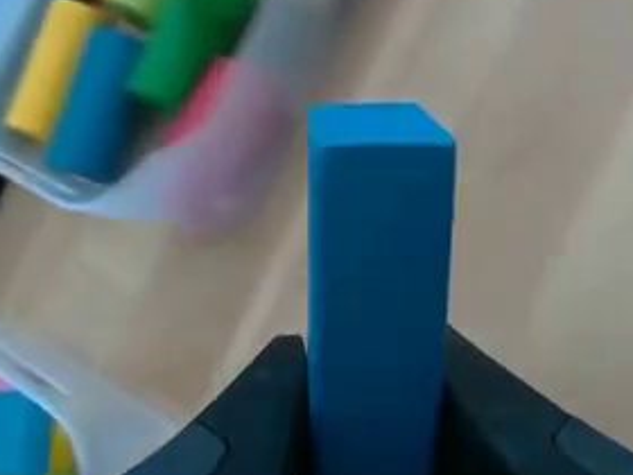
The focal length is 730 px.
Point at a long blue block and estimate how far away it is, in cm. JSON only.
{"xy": [380, 297], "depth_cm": 7.5}
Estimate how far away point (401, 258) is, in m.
0.074
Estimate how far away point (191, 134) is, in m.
0.245
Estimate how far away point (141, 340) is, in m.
0.304
